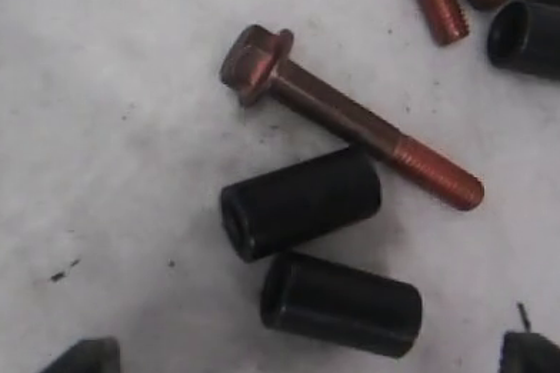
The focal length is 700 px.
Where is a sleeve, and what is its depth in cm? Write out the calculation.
Pixel: (342, 302)
Endpoints: (263, 285), (420, 323)
Span in the image = √((420 − 263)² + (323 − 285)²) = 162 px
True span ≈ 3.6 cm
Depth = focal length × true span / span in the image = 700 × 3.6 / 162 = 15.6 cm
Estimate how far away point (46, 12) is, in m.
0.148
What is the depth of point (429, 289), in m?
0.175
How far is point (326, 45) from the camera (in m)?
0.171
